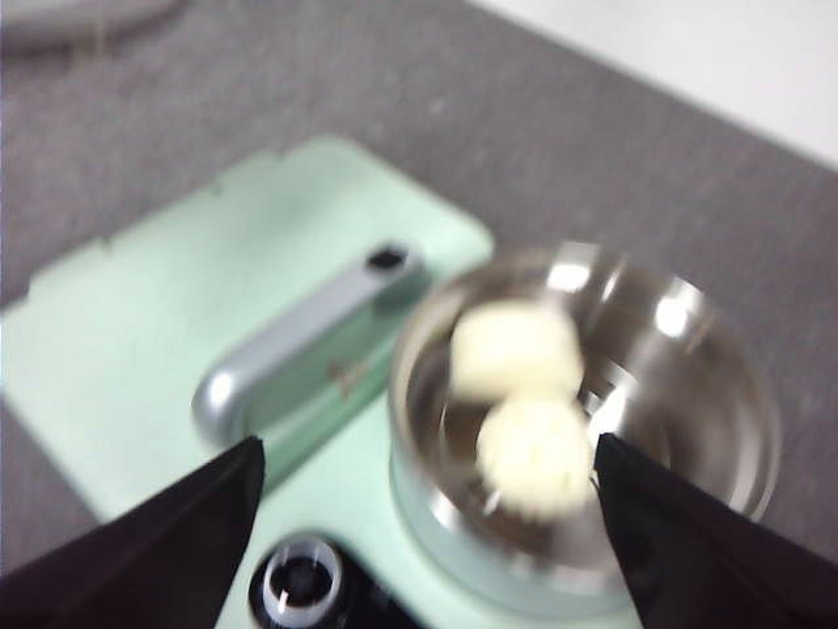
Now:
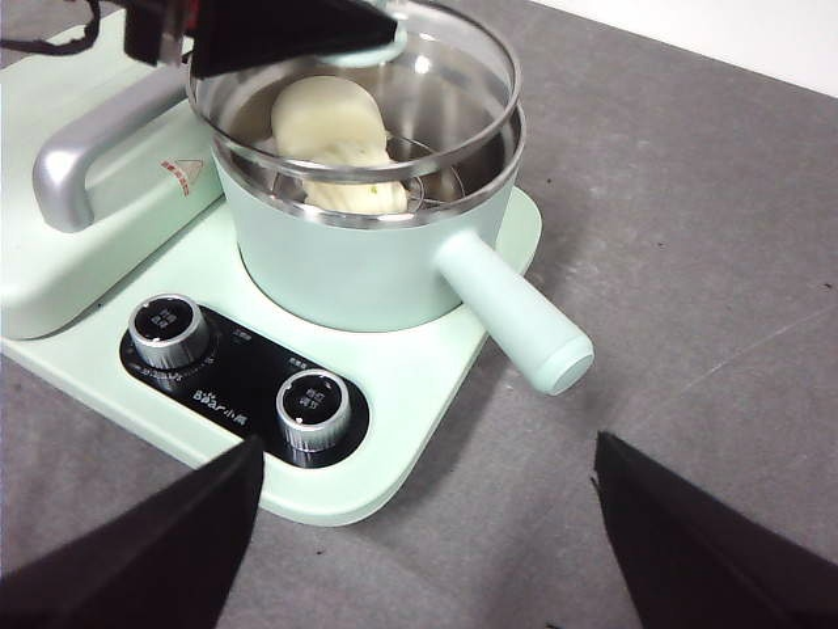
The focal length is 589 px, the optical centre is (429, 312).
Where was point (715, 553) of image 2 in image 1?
on the gripper
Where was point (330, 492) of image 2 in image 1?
out of view
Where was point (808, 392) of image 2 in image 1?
out of view
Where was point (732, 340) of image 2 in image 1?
out of view
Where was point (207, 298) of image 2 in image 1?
[349, 536]
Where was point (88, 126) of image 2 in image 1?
[260, 349]
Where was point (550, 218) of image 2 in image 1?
hidden
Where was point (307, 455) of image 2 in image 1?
out of view
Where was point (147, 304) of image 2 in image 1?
[286, 557]
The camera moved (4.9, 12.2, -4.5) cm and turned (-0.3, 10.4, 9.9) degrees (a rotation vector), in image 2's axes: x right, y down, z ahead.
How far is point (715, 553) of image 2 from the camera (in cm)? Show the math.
Same point in image 1: it moves with the camera, so can't triangulate
Estimated depth ≈ 7.9 cm
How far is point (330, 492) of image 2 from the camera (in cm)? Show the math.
Same point in image 1: out of view, so can't triangulate
Estimated depth ≈ 26.1 cm
